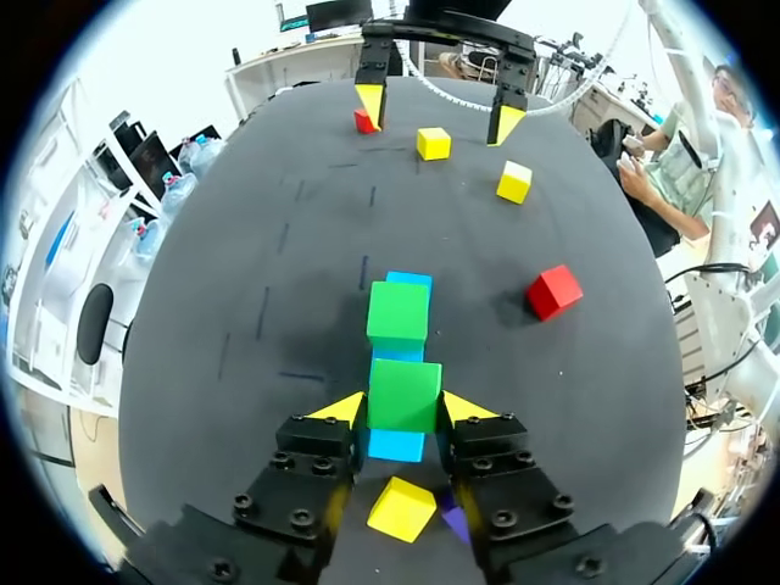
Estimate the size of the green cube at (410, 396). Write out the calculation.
True span: about 2.7 cm
Endpoints: (369, 393), (436, 398)
Span in pixels = sqrt((436 - 369)^2 + (398 - 393)^2) = 67 px
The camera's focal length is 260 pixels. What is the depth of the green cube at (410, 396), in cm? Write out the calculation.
Distance = focal length * true span / span in pixels = 260 * 2.7 / 67 = 10.5 cm
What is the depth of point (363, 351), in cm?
18.0
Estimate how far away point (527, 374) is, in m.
0.170
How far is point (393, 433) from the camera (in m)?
0.129
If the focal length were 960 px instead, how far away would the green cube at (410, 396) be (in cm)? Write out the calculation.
Distance = focal length * true span / span in pixels = 960 * 2.7 / 67 = 38.7 cm
